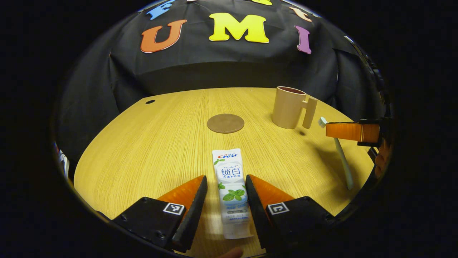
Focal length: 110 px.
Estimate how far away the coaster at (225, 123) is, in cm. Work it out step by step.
Physical size ≈ 9.4 cm
Opposite edges: (206, 123), (244, 123)
Size in pixels = 244 - 206 = 38 px
Depth = focal length * physical size / size in pixels = 110 * 9.4 / 38 = 27.2 cm
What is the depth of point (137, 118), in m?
0.32
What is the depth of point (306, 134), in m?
0.24
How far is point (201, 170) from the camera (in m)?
0.17
